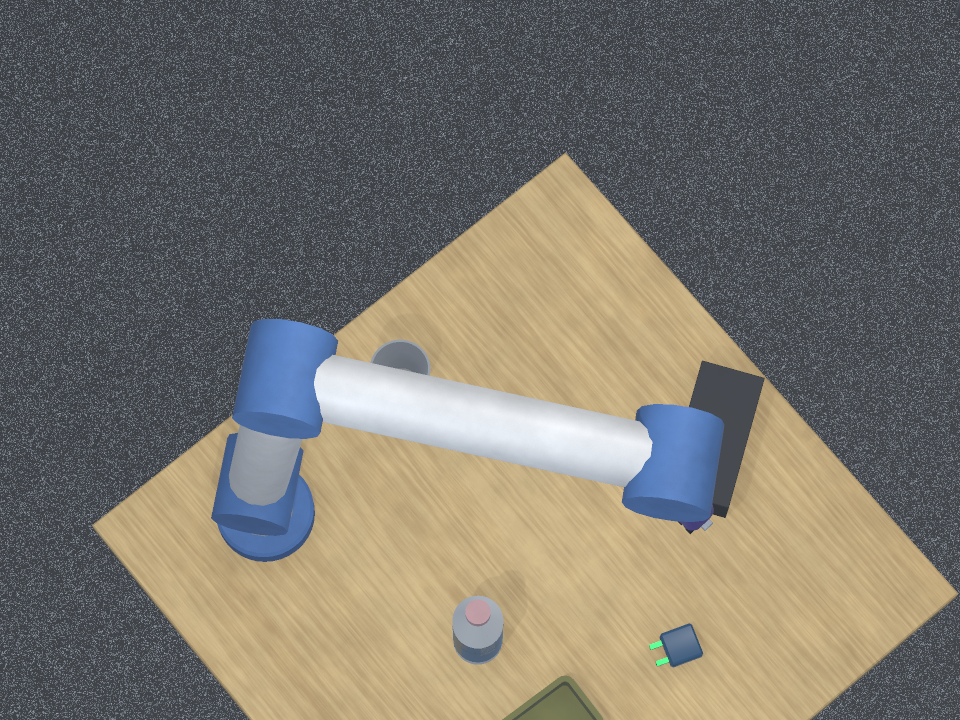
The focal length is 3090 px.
(1) At what distance from the camera does the spot at pixel x=42, y=312 appear? Use cm. Round it. Don't use digits.
Solution: Four hundred seventy-seven centimetres
(2) What's the z-distance of the plug located at x=679, y=646 from the camera? Use cm. Round it. Don't use digits.
Solution: Three hundred eighty-one centimetres
(3) What's the depth of the spot at pixel x=527, y=324 in this frame? Use cm. Round it. Don't use digits.
Solution: Three hundred ninety-four centimetres
(4) Between the spot at pixel x=933, y=172 and the bottle located at x=477, y=630, which is further from where the shot was taken?
Solution: The spot at pixel x=933, y=172
(5) Which has more distance from the camera: the spot at pixel x=595, y=493 or the spot at pixel x=684, y=426?
Solution: The spot at pixel x=595, y=493
